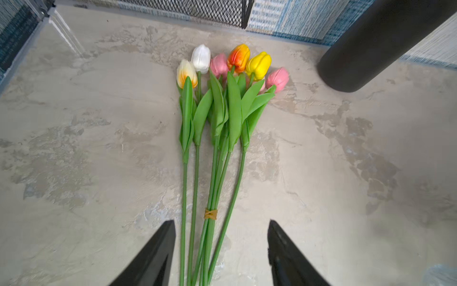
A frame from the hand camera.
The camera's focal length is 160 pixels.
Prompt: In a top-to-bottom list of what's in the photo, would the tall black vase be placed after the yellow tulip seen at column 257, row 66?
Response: no

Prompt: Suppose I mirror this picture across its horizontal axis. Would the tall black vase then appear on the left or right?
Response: right

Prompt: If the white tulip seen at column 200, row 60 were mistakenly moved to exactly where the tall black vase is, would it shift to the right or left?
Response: right

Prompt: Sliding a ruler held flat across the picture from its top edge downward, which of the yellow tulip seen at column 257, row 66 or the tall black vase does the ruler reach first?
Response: the tall black vase

